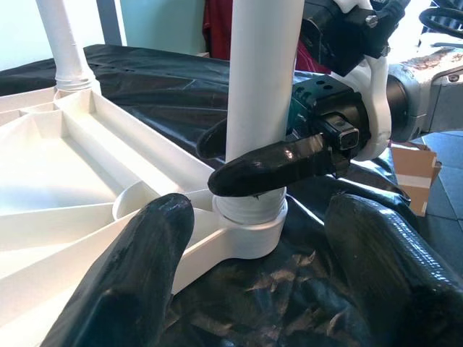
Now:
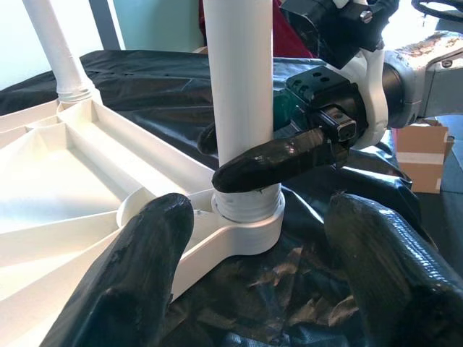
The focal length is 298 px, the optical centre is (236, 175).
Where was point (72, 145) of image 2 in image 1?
[67, 134]
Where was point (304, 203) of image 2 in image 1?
[304, 209]
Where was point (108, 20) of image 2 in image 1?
[113, 16]
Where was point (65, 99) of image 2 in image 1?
[63, 87]
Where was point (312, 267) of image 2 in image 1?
[311, 276]
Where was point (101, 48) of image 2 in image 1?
[103, 42]
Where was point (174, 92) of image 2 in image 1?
[175, 92]
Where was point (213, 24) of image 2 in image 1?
moved
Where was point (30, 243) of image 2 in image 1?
[16, 229]
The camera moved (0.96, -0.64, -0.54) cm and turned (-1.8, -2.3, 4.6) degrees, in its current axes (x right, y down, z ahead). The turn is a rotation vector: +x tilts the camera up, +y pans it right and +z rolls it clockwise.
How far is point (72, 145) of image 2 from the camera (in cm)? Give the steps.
In image 1: (67, 134)
Lens distortion: small
Corrected for the turn = (67, 134) rotated by (1.8, 2.3, -4.6) degrees = (79, 138)
Shift in x = 79 - 72 = 7 px, too small to triangulate
Depth ≈ 30.4 cm
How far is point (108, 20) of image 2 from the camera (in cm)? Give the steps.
In image 1: (113, 16)
Lens distortion: small
Corrected for the turn = (113, 16) rotated by (1.8, 2.3, -4.6) degrees = (112, 17)
Shift in x = 112 - 108 = 4 px, too small to triangulate
Depth ≈ 68.0 cm
